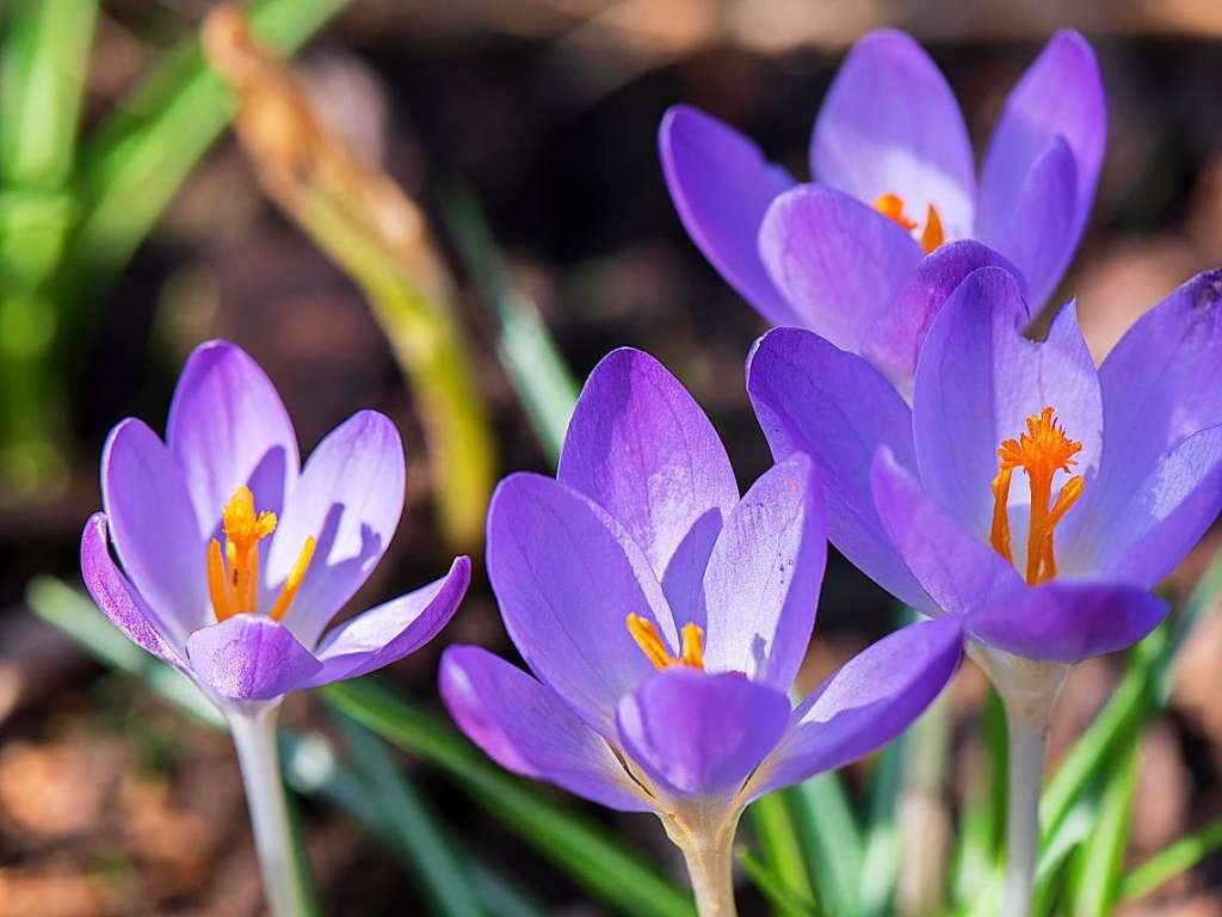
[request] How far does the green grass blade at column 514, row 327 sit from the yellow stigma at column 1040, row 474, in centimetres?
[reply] 12.8cm
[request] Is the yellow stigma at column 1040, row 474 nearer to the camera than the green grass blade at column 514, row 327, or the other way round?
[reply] The yellow stigma
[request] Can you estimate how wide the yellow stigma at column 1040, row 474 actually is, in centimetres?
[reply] 0.9cm
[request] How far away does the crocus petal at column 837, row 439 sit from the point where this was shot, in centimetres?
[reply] 23.1cm
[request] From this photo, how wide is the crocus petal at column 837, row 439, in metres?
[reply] 0.013m
